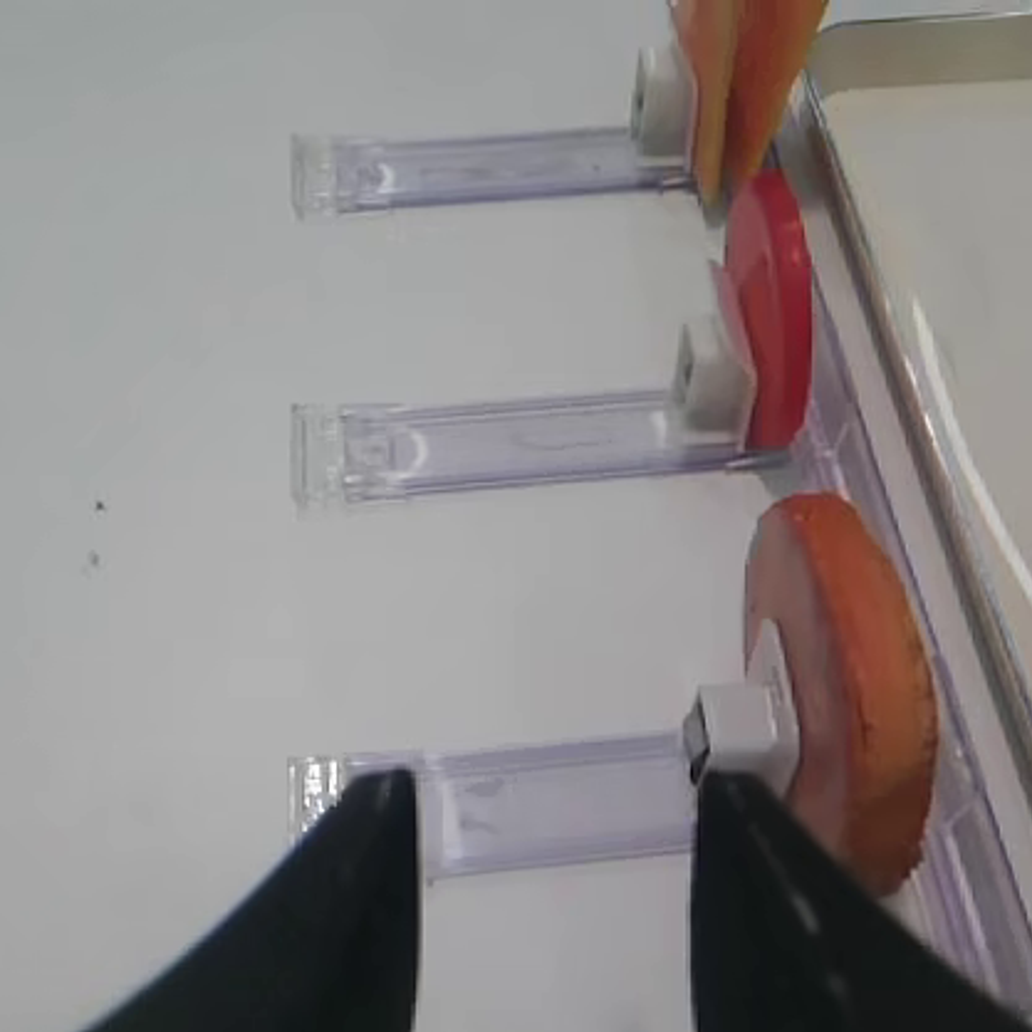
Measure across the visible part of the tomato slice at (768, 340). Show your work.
Real span ≈ 8.3 cm
Endpoints: (768, 167), (768, 449)
Span in the image = 449 − 167 = 282 px
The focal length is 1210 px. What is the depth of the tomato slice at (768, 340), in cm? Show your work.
Distance = focal length × real span / span in the image = 1210 × 8.3 / 282 = 35.6 cm
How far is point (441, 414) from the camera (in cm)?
40.8
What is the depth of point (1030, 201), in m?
0.460
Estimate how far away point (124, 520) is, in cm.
38.3
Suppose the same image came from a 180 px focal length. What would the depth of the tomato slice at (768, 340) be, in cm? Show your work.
Distance = focal length × real span / span in the image = 180 × 8.3 / 282 = 5.3 cm
